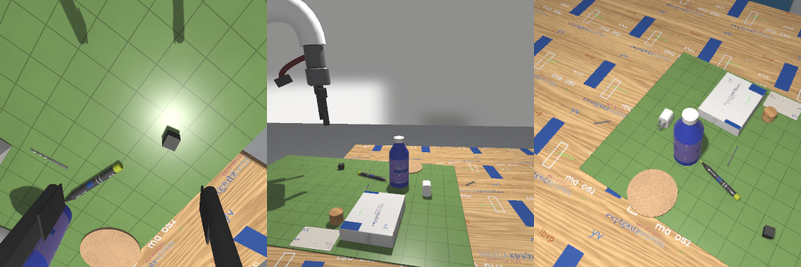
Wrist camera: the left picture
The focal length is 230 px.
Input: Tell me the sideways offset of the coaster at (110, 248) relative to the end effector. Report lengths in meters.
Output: Something like 0.072 meters left.
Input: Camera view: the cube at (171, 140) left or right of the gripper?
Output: Should be right.
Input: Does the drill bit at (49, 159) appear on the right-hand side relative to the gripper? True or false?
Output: false
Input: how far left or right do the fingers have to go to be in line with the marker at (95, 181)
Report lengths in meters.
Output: Maybe 0.080 meters left.
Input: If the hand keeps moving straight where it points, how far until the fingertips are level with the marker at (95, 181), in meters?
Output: About 0.174 meters.
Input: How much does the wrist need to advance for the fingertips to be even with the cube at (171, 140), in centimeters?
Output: Approx. 16.5 centimeters.
